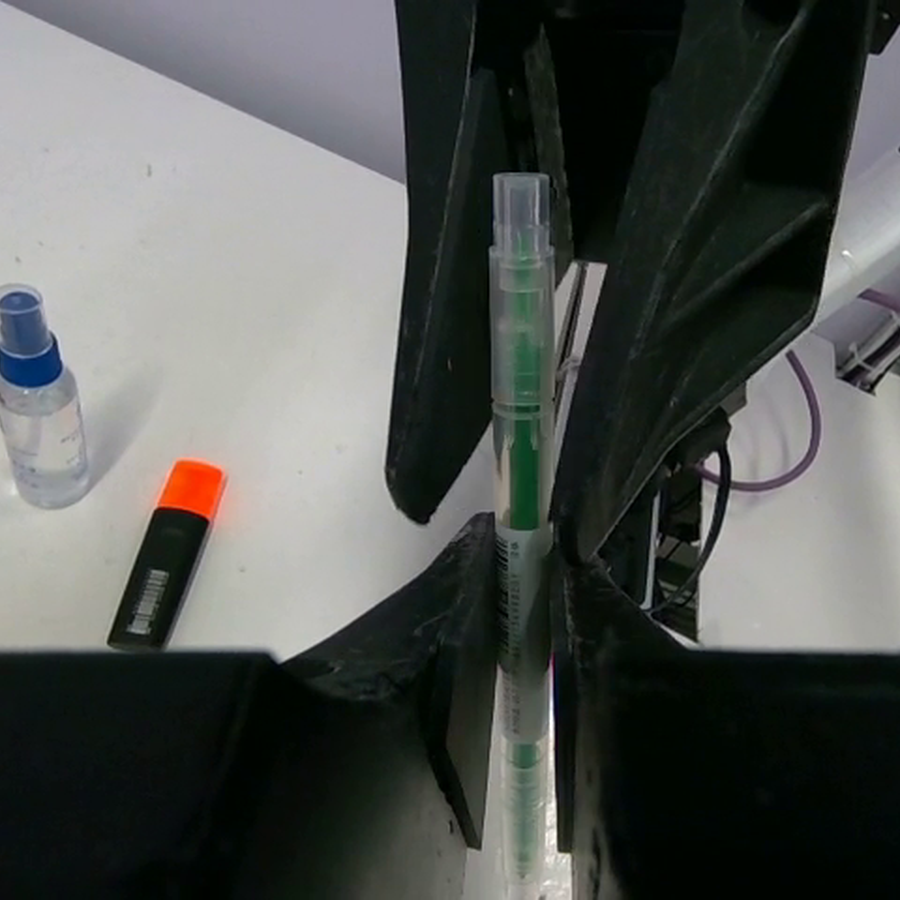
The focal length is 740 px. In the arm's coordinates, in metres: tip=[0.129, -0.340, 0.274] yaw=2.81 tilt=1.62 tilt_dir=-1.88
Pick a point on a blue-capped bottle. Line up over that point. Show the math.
Blue-capped bottle: pixel (36, 394)
Going straight down, the gripper lands at: (525, 539)
Error right in the image ~ -0.167 m
Error up in the image ~ 0.139 m
Image right, in the arm's axes = (cos(yaw), sin(yaw)) = (cos(2.81), sin(2.81)) = (-0.946, 0.326)
Image up, in the arm's axes = (-sin(yaw), cos(yaw)) = (-0.326, -0.946)
Move = error right * image right + error up * image up = -0.167 * (-0.946, 0.326) + 0.139 * (-0.326, -0.946) = (0.113, -0.186) m
Goal = tip + move = (0.129, -0.340) + (0.113, -0.186) = (0.242, -0.526) m
Length of the move = sqrt(0.113**2 + (-0.186)**2) = 0.218 m
Lined up already (within 0.02 m)? 0.218 >= 0.02, so no
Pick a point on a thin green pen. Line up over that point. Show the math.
Thin green pen: pixel (520, 257)
Going straight down, the gripper lands at: (525, 539)
Error right in the image ~ -0.022 m
Error up in the image ~ 0.006 m
Image right, in the arm's axes = (cos(yaw), sin(yaw)) = (cos(2.81), sin(2.81)) = (-0.946, 0.326)
Image up, in the arm's axes = (-sin(yaw), cos(yaw)) = (-0.326, -0.946)
Move = error right * image right + error up * image up = -0.022 * (-0.946, 0.326) + 0.006 * (-0.326, -0.946) = (0.019, -0.013) m
Goal = tip + move = (0.129, -0.340) + (0.019, -0.013) = (0.148, -0.353) m
Length of the move = sqrt(0.019**2 + (-0.013)**2) = 0.023 m
Lined up already (within 0.02 m)? 0.023 >= 0.02, so no
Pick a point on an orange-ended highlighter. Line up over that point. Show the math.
Orange-ended highlighter: pixel (162, 576)
Going straight down, the gripper lands at: (525, 539)
Error right in the image ~ -0.106 m
Error up in the image ~ 0.109 m, after correcting for the viewing angle (in raw pixels, the point is below the landing spot)
Image right, in the arm's axes = (cos(yaw), sin(yaw)) = (cos(2.81), sin(2.81)) = (-0.946, 0.326)
Image up, in the arm's axes = (-sin(yaw), cos(yaw)) = (-0.326, -0.946)
Move = error right * image right + error up * image up = -0.106 * (-0.946, 0.326) + 0.109 * (-0.326, -0.946) = (0.065, -0.138) m
Goal = tip + move = (0.129, -0.340) + (0.065, -0.138) = (0.194, -0.478) m
Length of the move = sqrt(0.065**2 + (-0.138)**2) = 0.153 m
Lined up already (within 0.02 m)? 0.153 >= 0.02, so no
